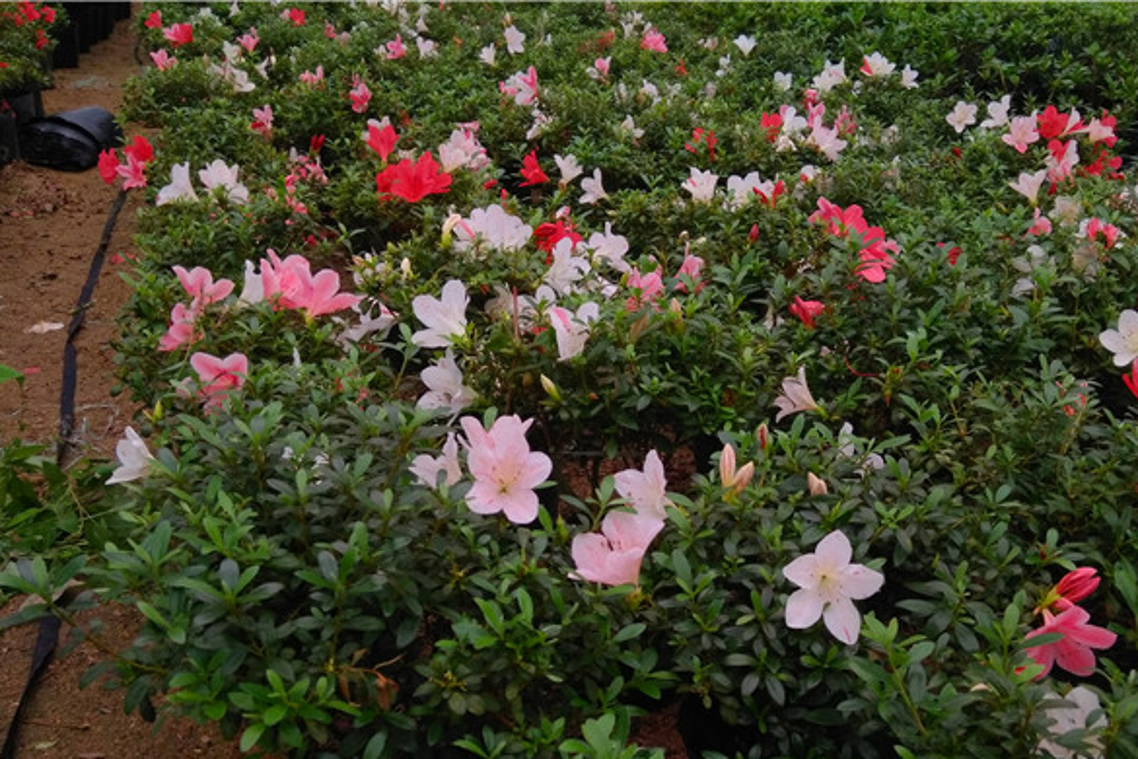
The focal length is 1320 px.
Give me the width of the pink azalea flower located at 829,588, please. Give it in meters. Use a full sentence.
The estimated width of the pink azalea flower located at 829,588 is 0.07 m.
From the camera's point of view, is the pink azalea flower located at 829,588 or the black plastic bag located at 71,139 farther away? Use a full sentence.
When the black plastic bag located at 71,139 and the pink azalea flower located at 829,588 are compared by camera distance, the farther is the black plastic bag.
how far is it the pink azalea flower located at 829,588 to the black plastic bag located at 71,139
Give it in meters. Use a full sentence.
The pink azalea flower located at 829,588 and the black plastic bag located at 71,139 are 2.36 m apart.
